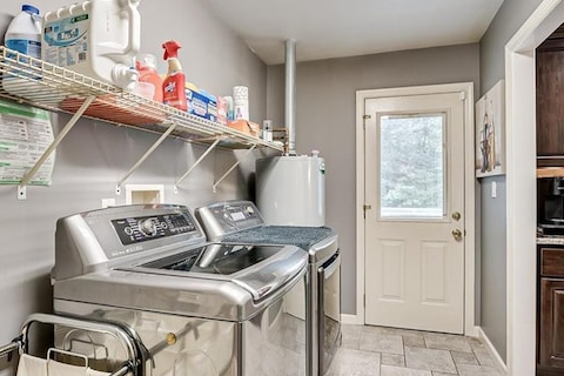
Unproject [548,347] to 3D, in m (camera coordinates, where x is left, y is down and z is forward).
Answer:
(-1.66, 0.99, 2.18)

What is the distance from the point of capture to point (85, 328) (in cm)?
101

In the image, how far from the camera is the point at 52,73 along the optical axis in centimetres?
85

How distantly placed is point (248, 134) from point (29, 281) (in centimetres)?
122

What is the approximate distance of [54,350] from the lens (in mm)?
1068

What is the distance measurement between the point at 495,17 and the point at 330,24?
3.79 feet

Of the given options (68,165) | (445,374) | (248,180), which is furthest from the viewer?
(248,180)

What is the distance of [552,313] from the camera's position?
2.16m

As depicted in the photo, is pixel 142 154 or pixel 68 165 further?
pixel 142 154

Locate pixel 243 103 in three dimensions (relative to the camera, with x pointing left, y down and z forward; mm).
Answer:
(229, -513, 2193)

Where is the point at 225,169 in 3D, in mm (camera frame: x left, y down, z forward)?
(394, -128, 2521)

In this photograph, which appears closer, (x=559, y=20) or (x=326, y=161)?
(x=559, y=20)

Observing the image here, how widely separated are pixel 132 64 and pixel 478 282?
302 cm

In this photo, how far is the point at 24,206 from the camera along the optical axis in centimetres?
115

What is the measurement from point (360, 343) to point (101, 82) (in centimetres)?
265

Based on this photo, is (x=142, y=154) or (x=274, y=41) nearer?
(x=142, y=154)

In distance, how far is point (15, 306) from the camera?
1130mm

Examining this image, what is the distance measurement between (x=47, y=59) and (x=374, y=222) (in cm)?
275

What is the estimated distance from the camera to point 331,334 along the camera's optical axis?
1784 millimetres

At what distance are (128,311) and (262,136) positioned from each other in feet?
5.24

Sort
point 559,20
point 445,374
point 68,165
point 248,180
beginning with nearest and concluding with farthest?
point 68,165
point 559,20
point 445,374
point 248,180

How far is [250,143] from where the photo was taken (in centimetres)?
219

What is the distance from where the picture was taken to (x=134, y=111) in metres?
1.25
